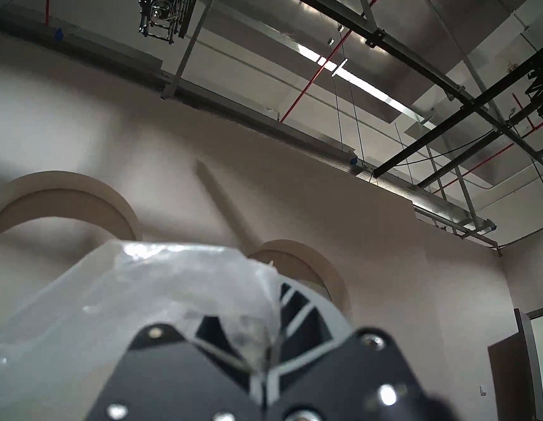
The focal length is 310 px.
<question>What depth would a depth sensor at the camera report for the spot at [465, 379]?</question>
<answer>2.32 meters.</answer>
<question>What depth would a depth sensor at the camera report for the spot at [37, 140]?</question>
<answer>1.45 meters.</answer>
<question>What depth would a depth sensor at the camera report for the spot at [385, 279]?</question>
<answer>2.17 meters.</answer>
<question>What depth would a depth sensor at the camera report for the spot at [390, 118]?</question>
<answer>4.52 meters.</answer>
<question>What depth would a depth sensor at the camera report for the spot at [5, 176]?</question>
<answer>1.29 meters.</answer>
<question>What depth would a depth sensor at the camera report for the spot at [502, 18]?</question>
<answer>3.08 meters.</answer>
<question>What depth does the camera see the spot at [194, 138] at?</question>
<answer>1.96 meters.</answer>
